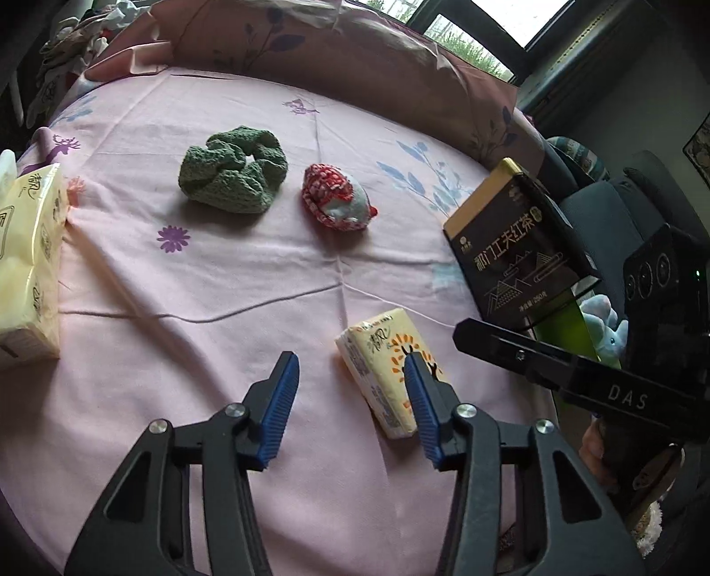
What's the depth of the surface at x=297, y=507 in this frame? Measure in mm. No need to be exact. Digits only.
107

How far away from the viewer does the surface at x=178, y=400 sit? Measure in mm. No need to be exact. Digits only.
112

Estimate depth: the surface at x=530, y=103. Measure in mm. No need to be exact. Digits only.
869

